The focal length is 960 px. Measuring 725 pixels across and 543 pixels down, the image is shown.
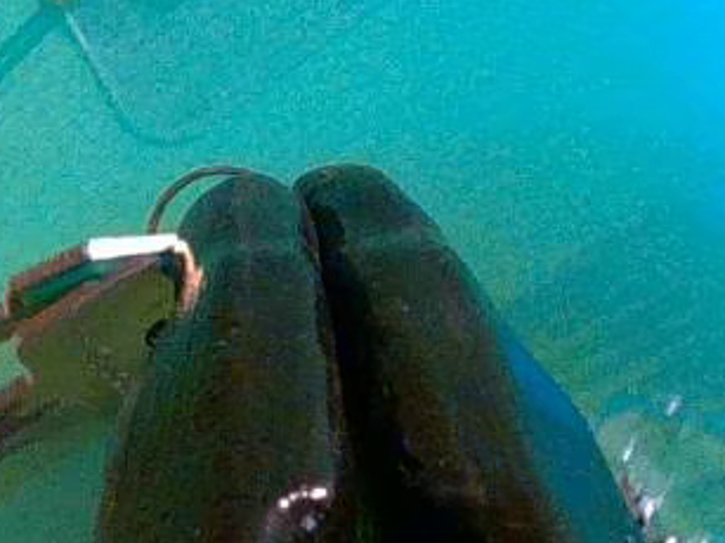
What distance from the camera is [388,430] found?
0.218 feet

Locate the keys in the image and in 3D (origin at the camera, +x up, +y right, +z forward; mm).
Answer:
(27,357), at (-11, -43, 121)

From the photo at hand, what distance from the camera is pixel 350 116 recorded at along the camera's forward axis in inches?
4.58

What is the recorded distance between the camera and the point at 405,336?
71 millimetres

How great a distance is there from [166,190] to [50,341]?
0.024m

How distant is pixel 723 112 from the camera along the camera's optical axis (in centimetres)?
10.7

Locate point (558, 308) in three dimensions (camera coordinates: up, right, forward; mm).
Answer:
(-4, 21, 110)

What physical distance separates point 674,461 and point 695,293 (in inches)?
0.69

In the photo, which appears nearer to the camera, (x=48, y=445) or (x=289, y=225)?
(x=289, y=225)

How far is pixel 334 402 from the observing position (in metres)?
0.067

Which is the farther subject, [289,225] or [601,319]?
[601,319]

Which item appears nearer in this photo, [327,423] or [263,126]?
[327,423]

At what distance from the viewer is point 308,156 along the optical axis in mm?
117

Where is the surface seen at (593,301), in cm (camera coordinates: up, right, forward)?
(-0.3, 2.5, 10.9)

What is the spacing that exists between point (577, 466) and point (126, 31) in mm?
84

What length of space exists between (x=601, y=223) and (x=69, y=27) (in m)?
0.074

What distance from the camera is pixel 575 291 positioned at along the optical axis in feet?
0.359

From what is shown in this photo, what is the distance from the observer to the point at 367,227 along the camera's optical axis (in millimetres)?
85
